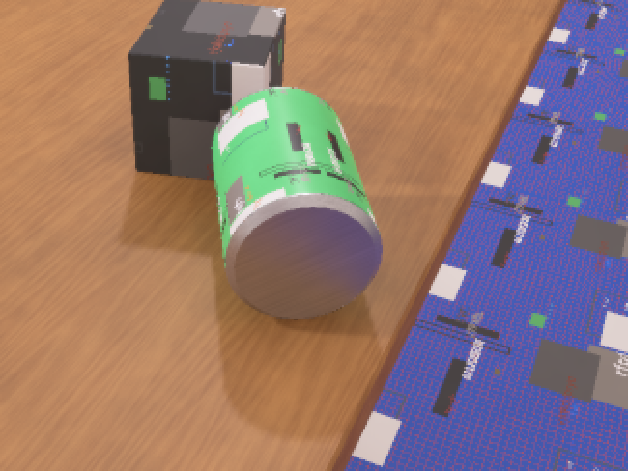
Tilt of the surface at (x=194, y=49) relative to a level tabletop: 1 degree
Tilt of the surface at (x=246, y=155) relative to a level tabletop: 39 degrees
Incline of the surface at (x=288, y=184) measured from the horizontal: 12 degrees
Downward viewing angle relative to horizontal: 36 degrees
